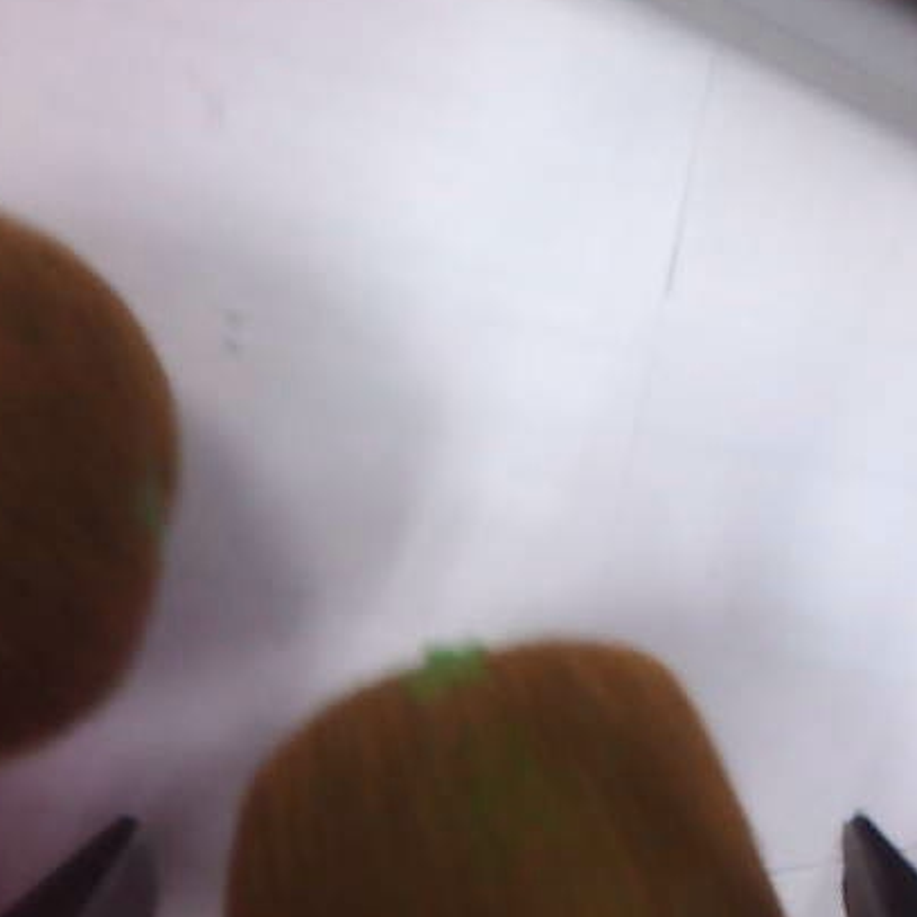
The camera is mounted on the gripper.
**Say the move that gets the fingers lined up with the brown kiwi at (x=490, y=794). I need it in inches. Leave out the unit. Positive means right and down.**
0.0, -0.2

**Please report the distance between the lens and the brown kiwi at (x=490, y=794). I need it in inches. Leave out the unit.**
3.7

